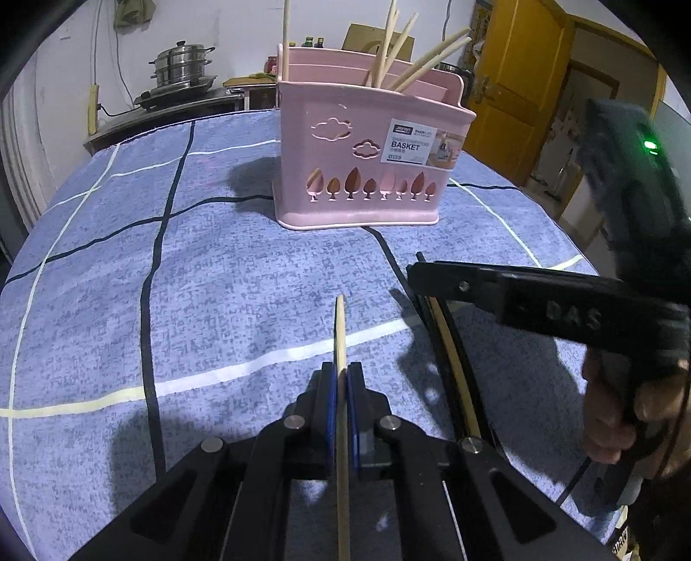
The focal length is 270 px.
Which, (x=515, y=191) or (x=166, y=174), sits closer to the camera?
(x=166, y=174)

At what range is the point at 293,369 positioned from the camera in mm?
126

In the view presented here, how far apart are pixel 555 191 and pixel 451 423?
4395 mm

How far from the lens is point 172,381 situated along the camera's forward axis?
109 mm

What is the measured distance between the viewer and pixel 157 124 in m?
0.700

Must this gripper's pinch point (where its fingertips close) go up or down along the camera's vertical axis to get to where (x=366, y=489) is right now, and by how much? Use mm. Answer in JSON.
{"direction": "down", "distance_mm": 48}

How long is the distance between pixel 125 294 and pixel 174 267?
0.132ft

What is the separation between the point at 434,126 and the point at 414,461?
0.643 feet

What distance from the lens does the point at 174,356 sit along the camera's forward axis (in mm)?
117

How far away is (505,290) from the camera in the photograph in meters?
0.079

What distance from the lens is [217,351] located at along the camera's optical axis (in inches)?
4.89

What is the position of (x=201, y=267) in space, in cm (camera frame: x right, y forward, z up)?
(-9.1, 15.3, 2.2)

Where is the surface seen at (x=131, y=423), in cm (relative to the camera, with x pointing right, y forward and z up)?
(-10.5, 9.0, -6.1)

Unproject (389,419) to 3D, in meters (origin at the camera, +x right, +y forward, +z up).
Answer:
(0.015, 0.079, -0.038)

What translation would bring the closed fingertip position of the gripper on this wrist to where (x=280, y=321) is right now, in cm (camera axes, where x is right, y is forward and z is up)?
(-3.3, 1.1, 2.4)

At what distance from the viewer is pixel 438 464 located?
0.201 ft

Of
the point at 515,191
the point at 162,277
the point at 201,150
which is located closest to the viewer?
the point at 162,277

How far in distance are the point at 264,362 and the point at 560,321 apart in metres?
0.126

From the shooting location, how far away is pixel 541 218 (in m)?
0.290

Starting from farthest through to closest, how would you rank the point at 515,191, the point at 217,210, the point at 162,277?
the point at 515,191
the point at 217,210
the point at 162,277

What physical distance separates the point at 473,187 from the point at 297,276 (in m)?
0.282

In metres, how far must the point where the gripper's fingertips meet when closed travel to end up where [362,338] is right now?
0.022

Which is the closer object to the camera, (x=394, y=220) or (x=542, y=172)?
(x=394, y=220)

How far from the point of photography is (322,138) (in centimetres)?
14.5

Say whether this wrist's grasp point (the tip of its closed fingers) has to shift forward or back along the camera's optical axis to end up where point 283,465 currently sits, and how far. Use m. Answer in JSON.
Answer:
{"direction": "back", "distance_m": 0.068}

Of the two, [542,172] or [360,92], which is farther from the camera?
[542,172]

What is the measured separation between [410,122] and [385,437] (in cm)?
18.2
